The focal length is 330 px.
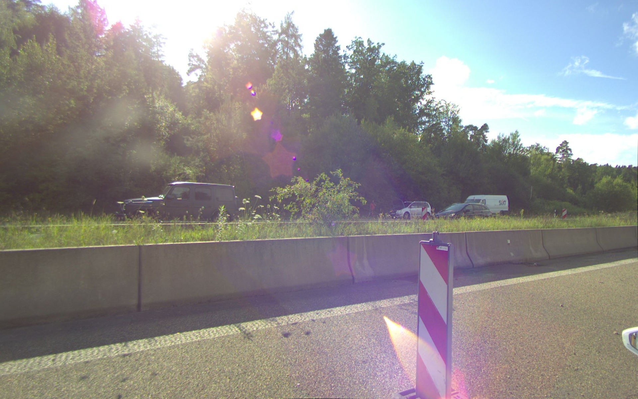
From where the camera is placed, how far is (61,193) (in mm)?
21219

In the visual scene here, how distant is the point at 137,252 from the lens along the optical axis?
14.9ft

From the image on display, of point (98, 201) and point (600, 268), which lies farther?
point (98, 201)

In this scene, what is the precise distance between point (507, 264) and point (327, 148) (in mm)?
25430

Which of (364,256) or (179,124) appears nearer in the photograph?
(364,256)

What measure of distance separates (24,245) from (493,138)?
292 ft

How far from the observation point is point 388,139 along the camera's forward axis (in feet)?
116

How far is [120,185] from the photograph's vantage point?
2192 cm

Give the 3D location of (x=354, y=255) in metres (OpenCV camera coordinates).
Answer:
(0.65, 1.00, 6.33)

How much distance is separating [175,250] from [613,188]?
82421 millimetres

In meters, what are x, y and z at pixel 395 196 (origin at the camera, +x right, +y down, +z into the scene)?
(7.97, -0.60, 35.35)

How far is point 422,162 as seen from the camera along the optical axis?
34.8 m

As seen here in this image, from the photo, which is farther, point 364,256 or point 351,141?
point 351,141

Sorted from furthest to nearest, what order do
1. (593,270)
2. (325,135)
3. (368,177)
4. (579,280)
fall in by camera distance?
(368,177) → (325,135) → (593,270) → (579,280)

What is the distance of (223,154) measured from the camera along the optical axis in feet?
90.0

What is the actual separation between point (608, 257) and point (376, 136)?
26.2 meters

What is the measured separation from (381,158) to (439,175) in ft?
35.6

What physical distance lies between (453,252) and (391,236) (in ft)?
6.33

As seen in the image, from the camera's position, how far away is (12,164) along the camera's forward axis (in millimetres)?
21025

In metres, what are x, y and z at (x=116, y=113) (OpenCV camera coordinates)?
(-14.07, -5.82, 22.41)

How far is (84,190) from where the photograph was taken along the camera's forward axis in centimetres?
2086

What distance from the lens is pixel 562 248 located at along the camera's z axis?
1012 cm

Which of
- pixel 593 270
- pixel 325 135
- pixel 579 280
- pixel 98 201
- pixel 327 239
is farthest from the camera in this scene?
pixel 325 135
